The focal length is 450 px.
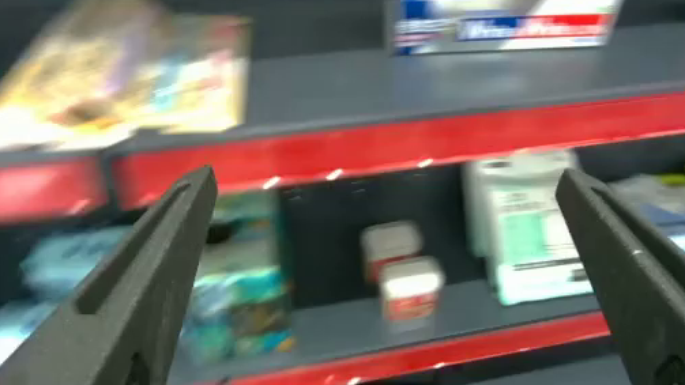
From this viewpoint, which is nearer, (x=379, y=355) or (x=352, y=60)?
(x=352, y=60)

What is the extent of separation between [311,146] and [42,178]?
19.3 centimetres

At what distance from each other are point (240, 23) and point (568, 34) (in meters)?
0.36

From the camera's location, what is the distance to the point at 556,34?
43.1cm

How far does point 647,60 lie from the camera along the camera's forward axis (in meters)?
0.40

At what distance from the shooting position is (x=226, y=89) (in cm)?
39.8

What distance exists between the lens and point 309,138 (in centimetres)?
33.8

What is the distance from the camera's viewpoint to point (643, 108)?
1.195 feet

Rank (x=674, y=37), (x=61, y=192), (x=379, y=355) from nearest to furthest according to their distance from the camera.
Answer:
1. (x=61, y=192)
2. (x=674, y=37)
3. (x=379, y=355)

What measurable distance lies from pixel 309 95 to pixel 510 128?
16.8 centimetres

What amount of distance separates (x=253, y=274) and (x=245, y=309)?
0.06 m

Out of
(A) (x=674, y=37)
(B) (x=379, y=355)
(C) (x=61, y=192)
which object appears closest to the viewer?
(C) (x=61, y=192)

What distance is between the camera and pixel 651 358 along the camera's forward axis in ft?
0.30

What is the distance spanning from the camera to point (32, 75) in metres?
0.36

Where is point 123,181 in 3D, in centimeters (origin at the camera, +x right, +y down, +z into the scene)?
(-15.9, -0.8, 32.9)

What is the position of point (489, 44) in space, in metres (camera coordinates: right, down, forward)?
(0.144, -0.145, 0.434)

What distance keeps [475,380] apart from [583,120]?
0.81 m

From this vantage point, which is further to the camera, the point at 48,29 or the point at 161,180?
the point at 48,29

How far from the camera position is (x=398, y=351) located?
646 millimetres

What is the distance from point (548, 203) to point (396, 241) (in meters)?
0.25

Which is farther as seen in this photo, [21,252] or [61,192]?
[21,252]

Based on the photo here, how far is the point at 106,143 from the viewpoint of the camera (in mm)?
334

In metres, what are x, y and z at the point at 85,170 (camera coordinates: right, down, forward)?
(-0.184, -0.015, 0.325)
